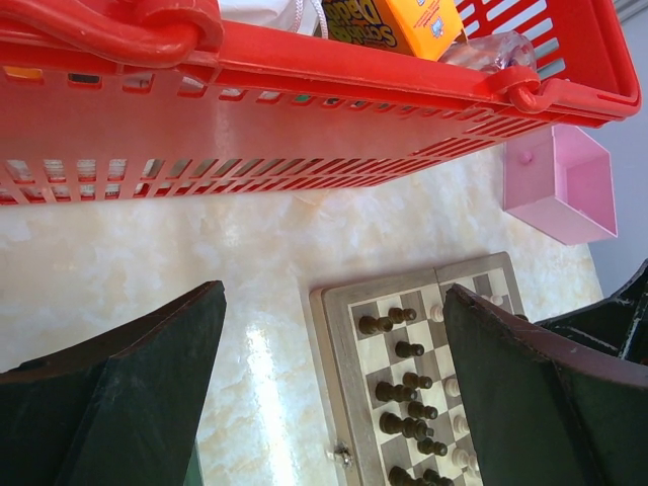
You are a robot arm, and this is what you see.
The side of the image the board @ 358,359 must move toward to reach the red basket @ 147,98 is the left.
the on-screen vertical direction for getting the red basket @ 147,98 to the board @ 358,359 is down
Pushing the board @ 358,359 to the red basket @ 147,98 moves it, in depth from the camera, closer
